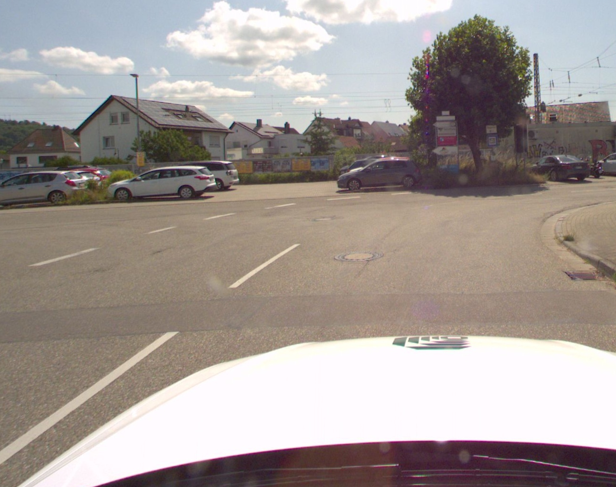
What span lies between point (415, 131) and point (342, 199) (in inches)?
317

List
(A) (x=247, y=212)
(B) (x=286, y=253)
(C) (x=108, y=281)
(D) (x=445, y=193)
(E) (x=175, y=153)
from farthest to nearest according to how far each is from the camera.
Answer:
1. (E) (x=175, y=153)
2. (D) (x=445, y=193)
3. (A) (x=247, y=212)
4. (B) (x=286, y=253)
5. (C) (x=108, y=281)

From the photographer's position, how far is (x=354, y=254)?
25.6 ft

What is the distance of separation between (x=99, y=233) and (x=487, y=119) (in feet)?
56.0

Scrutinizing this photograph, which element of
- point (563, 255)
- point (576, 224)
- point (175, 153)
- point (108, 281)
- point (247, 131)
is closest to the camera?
point (563, 255)

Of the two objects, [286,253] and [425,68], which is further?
[425,68]

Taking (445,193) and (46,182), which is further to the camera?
(46,182)

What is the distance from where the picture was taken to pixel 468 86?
2197 centimetres

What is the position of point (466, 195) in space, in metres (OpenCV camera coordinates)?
(6.70, -1.93, 18.69)

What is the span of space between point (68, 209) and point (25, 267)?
1311 cm

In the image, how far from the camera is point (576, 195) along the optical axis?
16.2 meters

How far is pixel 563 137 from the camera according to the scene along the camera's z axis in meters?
28.0

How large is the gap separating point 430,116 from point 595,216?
14164 millimetres

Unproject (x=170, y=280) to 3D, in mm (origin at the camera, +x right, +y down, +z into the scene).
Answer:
(-1863, 454, 7540)

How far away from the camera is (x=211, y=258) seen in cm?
889

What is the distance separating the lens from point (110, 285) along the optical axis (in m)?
7.57

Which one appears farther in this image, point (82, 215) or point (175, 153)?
point (175, 153)

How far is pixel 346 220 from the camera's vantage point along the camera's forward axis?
12.7 meters

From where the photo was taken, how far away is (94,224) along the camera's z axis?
56.2ft

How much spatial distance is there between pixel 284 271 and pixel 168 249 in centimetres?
413

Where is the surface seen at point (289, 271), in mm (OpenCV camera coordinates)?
(-206, 375, 7180)

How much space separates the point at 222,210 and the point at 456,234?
1099cm

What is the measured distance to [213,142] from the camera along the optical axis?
6443 cm
